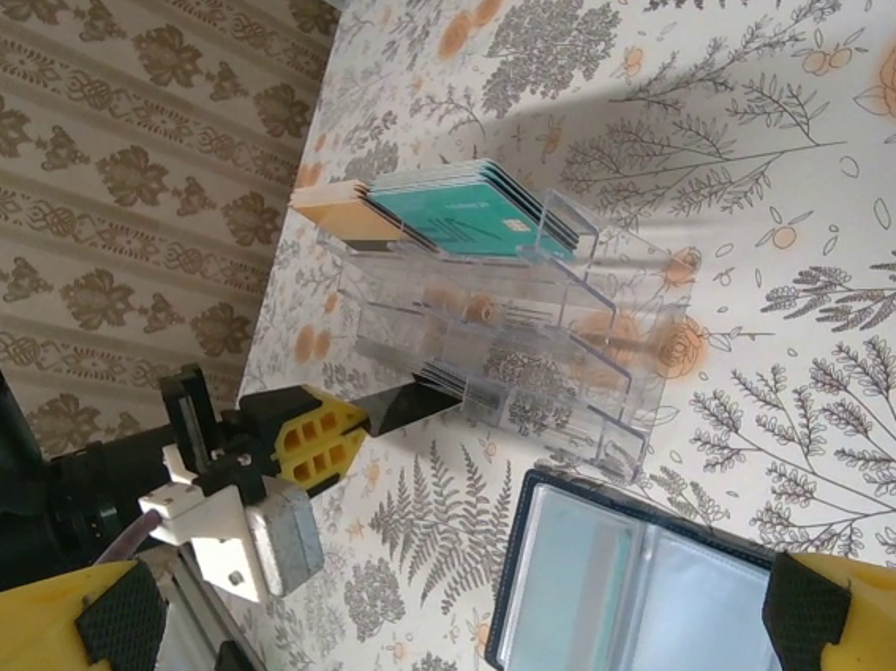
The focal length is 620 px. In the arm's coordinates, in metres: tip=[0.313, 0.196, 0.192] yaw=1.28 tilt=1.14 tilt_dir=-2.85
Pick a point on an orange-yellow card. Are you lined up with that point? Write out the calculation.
Orange-yellow card: pixel (335, 215)
Going straight down, the gripper lands at: (886, 599)
Gap right in the picture: about -0.166 m
Gap up in the picture: about 0.192 m
Picture right, in the arm's axes = (cos(yaw), sin(yaw)) = (cos(1.28), sin(1.28)) = (0.287, 0.958)
Picture up, in the arm's axes = (-sin(yaw), cos(yaw)) = (-0.958, 0.287)
Move = gap right * picture right + gap up * picture up = -0.166 * (0.287, 0.958) + 0.192 * (-0.958, 0.287) = (-0.232, -0.104) m
New position = tip + move = (0.313, 0.196) + (-0.232, -0.104) = (0.081, 0.092) m
Length of the move = sqrt((-0.232)^2 + (-0.104)^2) = 0.254 m
Lined up (within 0.02 m)? 0.254 >= 0.02, so no
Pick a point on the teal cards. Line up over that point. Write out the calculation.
Teal cards: pixel (471, 212)
Going straight down, the gripper lands at: (886, 599)
Gap right in the picture: about -0.074 m
Gap up in the picture: about 0.146 m
Picture right, in the arm's axes = (cos(yaw), sin(yaw)) = (cos(1.28), sin(1.28)) = (0.287, 0.958)
Picture up, in the arm's axes = (-sin(yaw), cos(yaw)) = (-0.958, 0.287)
Move = gap right * picture right + gap up * picture up = -0.074 * (0.287, 0.958) + 0.146 * (-0.958, 0.287) = (-0.161, -0.029) m
New position = tip + move = (0.313, 0.196) + (-0.161, -0.029) = (0.152, 0.167) m
Length of the move = sqrt((-0.161)^2 + (-0.029)^2) = 0.164 m
Lined up already (within 0.02 m)? 0.164 >= 0.02, so no
